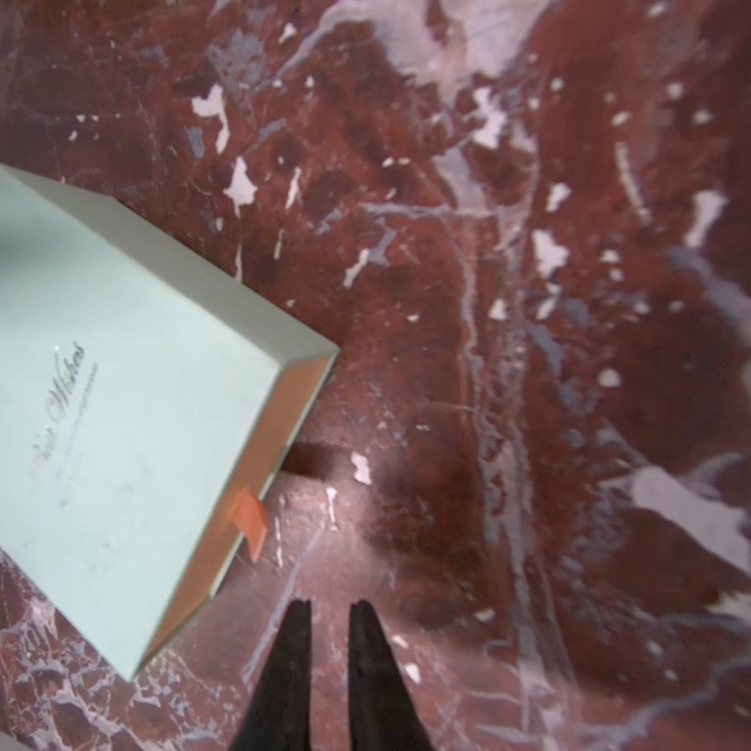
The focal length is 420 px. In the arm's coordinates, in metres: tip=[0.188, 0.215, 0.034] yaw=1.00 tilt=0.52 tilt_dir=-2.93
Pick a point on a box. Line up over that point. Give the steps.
Box: pixel (132, 387)
Where the gripper would land: (363, 560)
Gap right in the image ≈ -0.046 m
Gap up in the image ≈ 0.048 m
Image right, in the arm's axes = (cos(yaw), sin(yaw)) = (cos(1.00), sin(1.00)) = (0.540, 0.841)
Image up, in the arm's axes = (-sin(yaw), cos(yaw)) = (-0.841, 0.540)
Move = gap right · image right + gap up · image up = -0.046 · (0.540, 0.841) + 0.048 · (-0.841, 0.540) = (-0.065, -0.013) m
Target = tip + move = (0.188, 0.215) + (-0.065, -0.013) = (0.123, 0.202) m
Length of the move = √((-0.065)² + (-0.013)²) = 0.066 m
Lined up already (within 0.02 m)? 0.066 ≥ 0.02, so no
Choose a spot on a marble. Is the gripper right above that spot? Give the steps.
Marble: pixel (596, 214)
Where the gripper would land: (363, 560)
Gap right in the image ≈ 0.051 m
Gap up in the image ≈ 0.084 m
Image right, in the arm's axes = (cos(yaw), sin(yaw)) = (cos(1.00), sin(1.00)) = (0.540, 0.841)
Image up, in the arm's axes = (-sin(yaw), cos(yaw)) = (-0.841, 0.540)
Move = gap right · image right + gap up · image up = 0.051 · (0.540, 0.841) + 0.084 · (-0.841, 0.540) = (-0.043, 0.088) m
Target = tip + move = (0.188, 0.215) + (-0.043, 0.088) = (0.145, 0.303) m
Length of the move = √((-0.043)² + 0.088²) = 0.098 m
Lined up (within 0.02 m)? 0.098 ≥ 0.02, so no
